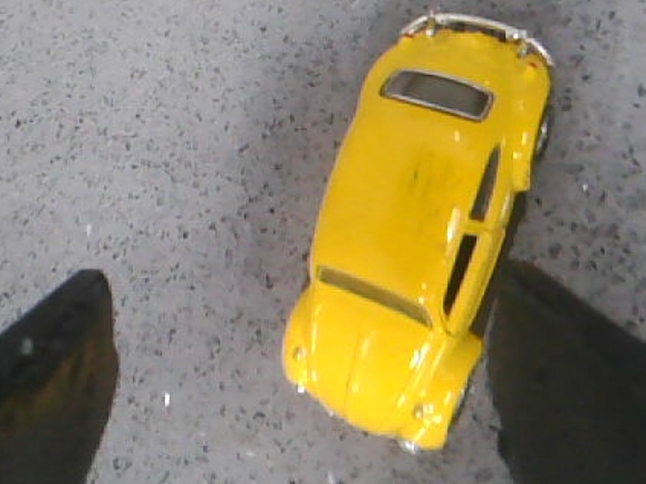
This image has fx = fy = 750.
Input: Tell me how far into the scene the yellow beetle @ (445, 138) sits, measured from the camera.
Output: Approx. 6.8 inches
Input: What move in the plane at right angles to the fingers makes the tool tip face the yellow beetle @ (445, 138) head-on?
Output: Right 1.4 inches and up 0.5 inches
